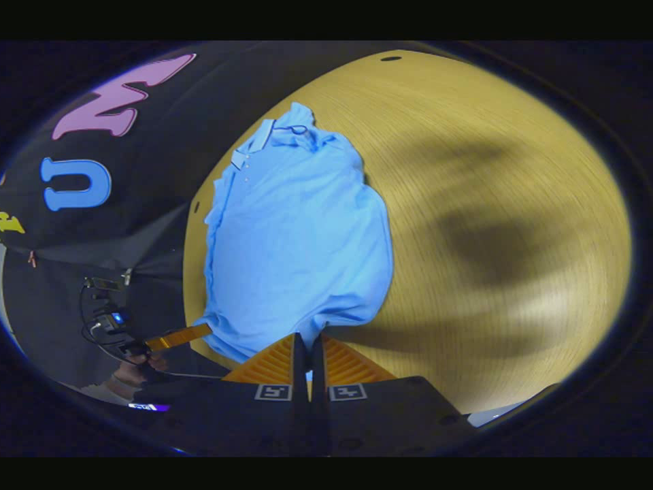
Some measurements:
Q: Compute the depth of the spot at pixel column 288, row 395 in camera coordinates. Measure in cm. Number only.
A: 6.2
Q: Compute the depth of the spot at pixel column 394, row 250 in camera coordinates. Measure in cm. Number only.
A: 17.5
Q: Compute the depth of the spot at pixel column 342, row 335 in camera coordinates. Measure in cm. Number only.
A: 19.2
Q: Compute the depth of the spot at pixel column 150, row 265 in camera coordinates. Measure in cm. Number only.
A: 83.6
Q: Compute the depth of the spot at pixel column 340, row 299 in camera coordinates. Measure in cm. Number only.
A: 18.5
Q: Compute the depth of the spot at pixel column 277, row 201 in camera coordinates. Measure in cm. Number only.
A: 29.7
